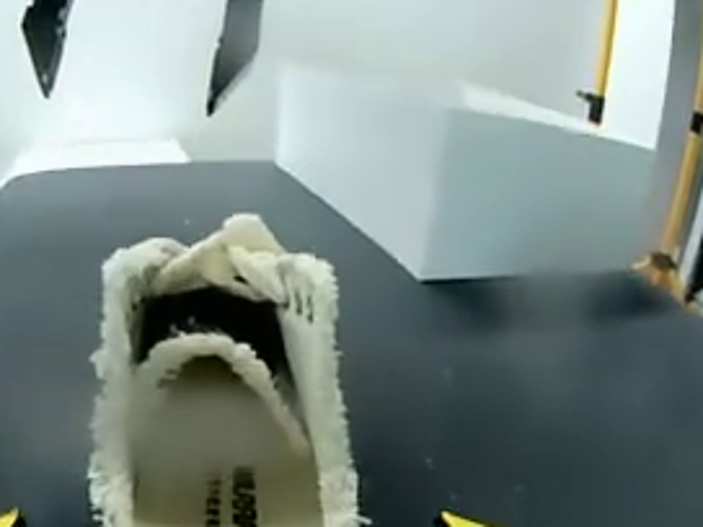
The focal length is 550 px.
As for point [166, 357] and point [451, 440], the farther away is point [451, 440].
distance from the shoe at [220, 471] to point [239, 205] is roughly 413 millimetres
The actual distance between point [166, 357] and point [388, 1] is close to 1675 millimetres.
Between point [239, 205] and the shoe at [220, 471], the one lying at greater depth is point [239, 205].
